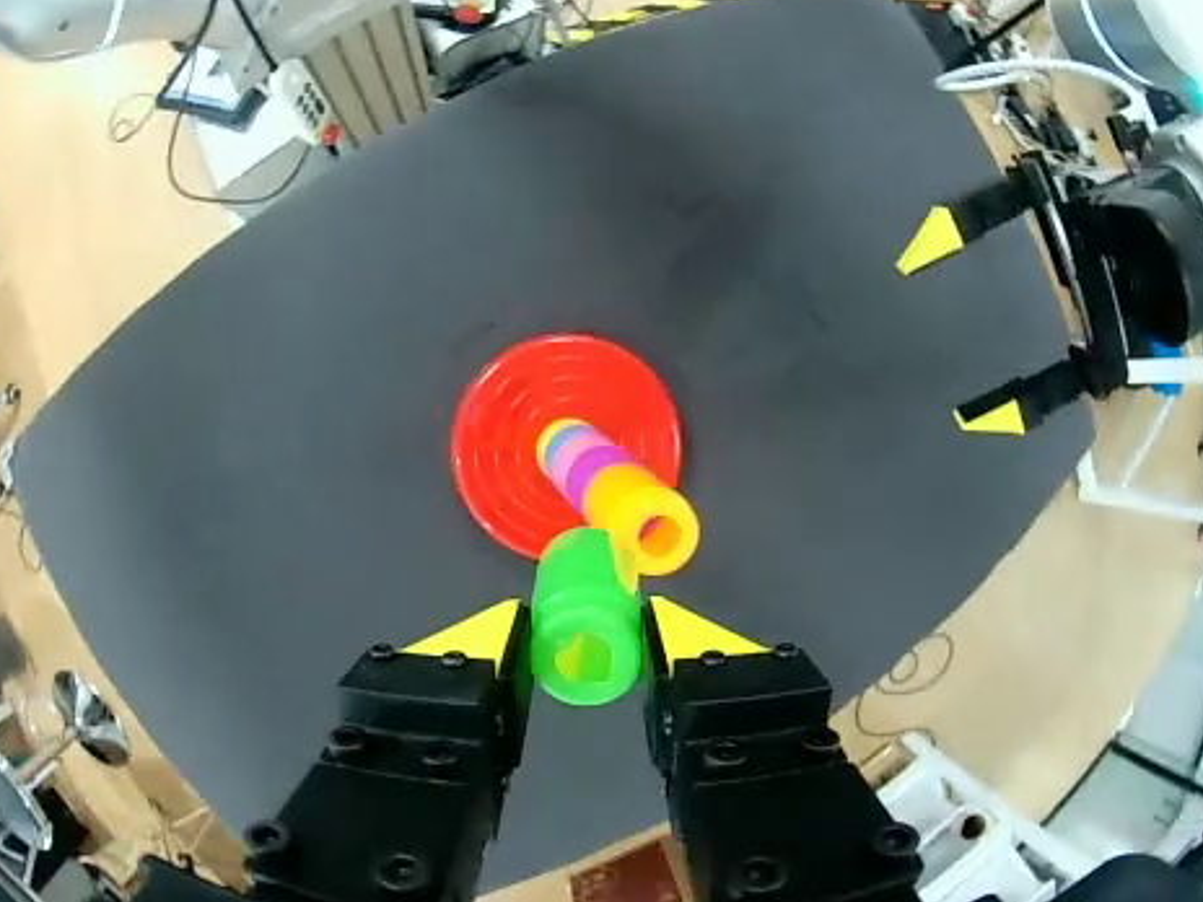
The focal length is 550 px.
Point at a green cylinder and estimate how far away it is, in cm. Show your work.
Position in the image: (587, 605)
Edges: (532, 615), (639, 615)
Apparent span = 639 - 532 = 107 px
True span ≈ 2.3 cm
Distance from the camera = focal length · true span / apparent span = 550 · 2.3 / 107 = 11.8 cm
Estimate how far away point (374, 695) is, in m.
0.076
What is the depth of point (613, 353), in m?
0.393
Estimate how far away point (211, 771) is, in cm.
37.8
